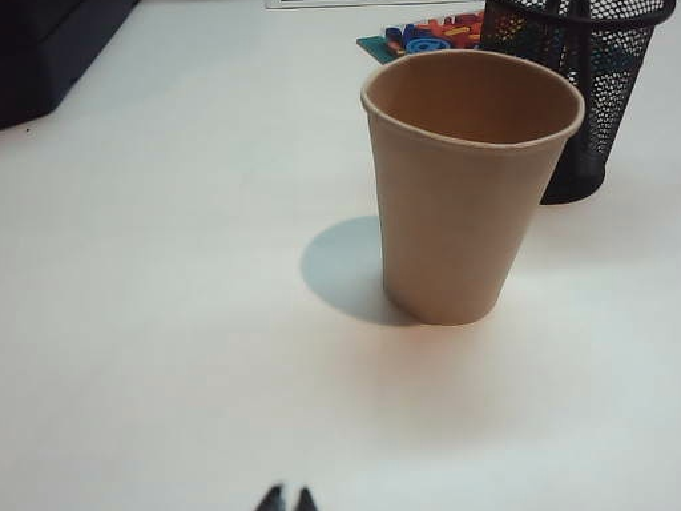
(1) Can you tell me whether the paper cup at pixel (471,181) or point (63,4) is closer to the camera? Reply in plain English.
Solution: Looking at the paper cup at pixel (471,181) and point (63,4), what sits nearer the lens is the paper cup at pixel (471,181).
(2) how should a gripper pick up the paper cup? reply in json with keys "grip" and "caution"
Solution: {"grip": "close gently around the sides and lift straight up", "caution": "don't squeeze hard, the thin walls can crush"}
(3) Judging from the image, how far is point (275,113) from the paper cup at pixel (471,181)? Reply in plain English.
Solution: A straight line from point (275,113) to the paper cup at pixel (471,181) would be 22.4 cm long.
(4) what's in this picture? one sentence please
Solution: a plain tan paper cup stands in front, with a black mesh holder and some colorful pieces behind it.
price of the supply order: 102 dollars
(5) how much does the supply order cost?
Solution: the supply order costs 102 dollars.
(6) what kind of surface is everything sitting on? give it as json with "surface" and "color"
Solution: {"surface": "smooth flat tabletop", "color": "white"}
